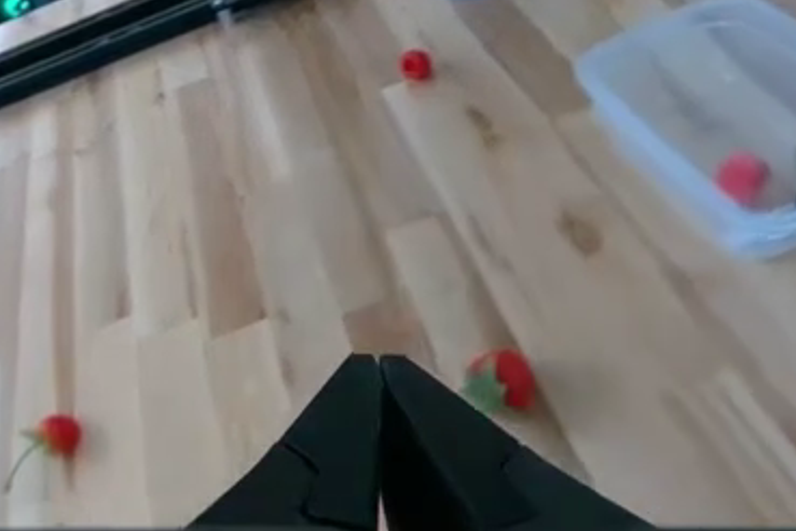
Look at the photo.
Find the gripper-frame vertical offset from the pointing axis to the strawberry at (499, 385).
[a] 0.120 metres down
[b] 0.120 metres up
a
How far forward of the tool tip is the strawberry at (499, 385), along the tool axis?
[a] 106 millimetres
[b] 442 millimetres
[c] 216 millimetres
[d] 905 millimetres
c
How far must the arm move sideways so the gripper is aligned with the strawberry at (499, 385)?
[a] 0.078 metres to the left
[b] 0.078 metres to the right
b
